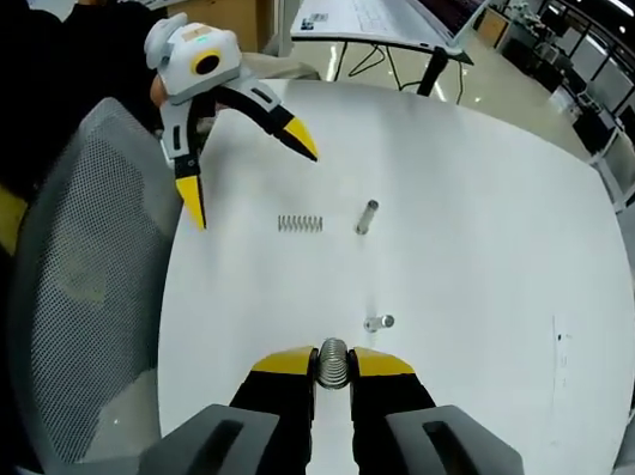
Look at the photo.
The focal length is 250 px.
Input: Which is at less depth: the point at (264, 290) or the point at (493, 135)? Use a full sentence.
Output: Looking at the point at (264, 290) and the point at (493, 135), the camera sits closer to the point at (264, 290).
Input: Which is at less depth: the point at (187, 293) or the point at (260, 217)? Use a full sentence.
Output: Looking at the point at (187, 293) and the point at (260, 217), the camera sits closer to the point at (187, 293).
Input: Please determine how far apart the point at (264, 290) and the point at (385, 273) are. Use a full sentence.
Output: The Euclidean distance from the point at (264, 290) to the point at (385, 273) measures 0.138 meters.
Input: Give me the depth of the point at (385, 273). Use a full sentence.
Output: Measured from the camera, the point at (385, 273) is 0.285 meters away.
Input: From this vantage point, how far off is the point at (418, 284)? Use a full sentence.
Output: The estimated depth of the point at (418, 284) from the camera is 0.281 meters.
